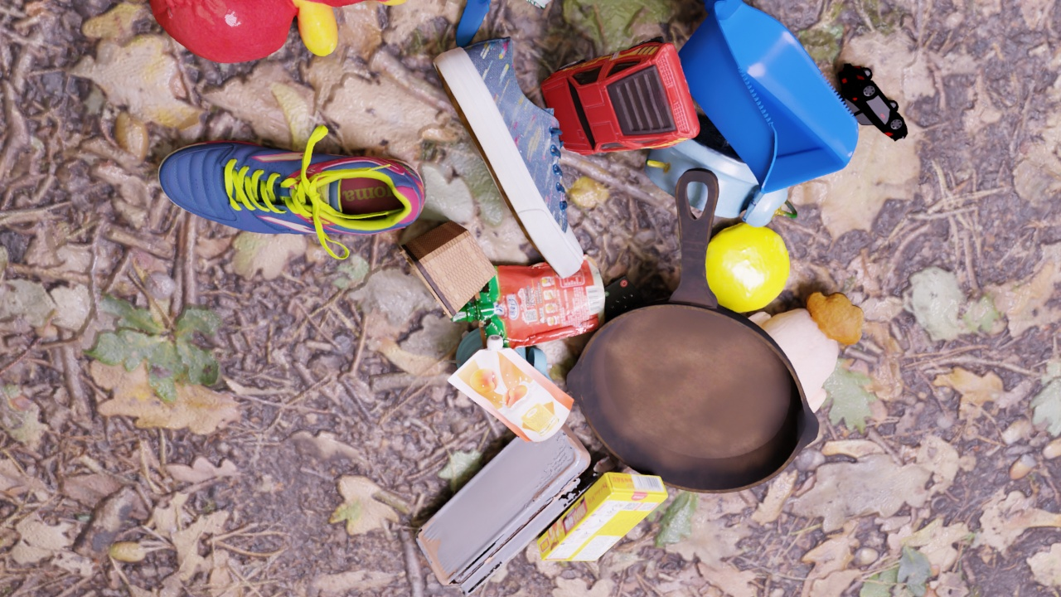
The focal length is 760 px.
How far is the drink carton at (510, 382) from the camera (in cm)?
76.0
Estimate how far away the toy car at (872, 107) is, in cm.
73.2
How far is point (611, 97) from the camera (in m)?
0.618
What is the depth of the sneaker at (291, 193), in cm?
68.7
